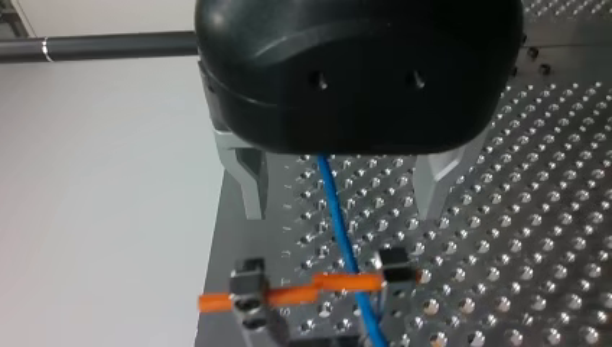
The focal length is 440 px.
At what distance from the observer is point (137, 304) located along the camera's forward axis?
28.2 cm

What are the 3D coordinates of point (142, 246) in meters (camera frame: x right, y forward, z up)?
(-0.121, 0.316, -0.043)

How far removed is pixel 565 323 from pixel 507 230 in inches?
2.55

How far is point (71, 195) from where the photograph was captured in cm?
35.8

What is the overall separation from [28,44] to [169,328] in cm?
46.2

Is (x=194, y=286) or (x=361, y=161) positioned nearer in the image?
(x=194, y=286)

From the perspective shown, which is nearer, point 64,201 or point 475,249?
point 475,249

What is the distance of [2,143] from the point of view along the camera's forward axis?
414 mm

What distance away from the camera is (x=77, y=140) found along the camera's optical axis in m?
0.411

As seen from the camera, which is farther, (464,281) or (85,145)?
(85,145)

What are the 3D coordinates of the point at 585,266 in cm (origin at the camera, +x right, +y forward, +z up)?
(16.4, 26.4, -4.8)

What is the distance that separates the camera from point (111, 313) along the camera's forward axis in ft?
0.912

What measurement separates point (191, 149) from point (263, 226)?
0.134 metres

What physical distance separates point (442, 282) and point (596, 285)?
88 mm

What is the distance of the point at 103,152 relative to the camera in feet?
1.299

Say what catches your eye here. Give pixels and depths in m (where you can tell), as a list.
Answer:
- blue cable (339,217)
- orange clip (289,294): 0.077 m

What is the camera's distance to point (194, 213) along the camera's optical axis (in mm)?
336

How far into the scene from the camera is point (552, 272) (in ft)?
0.860
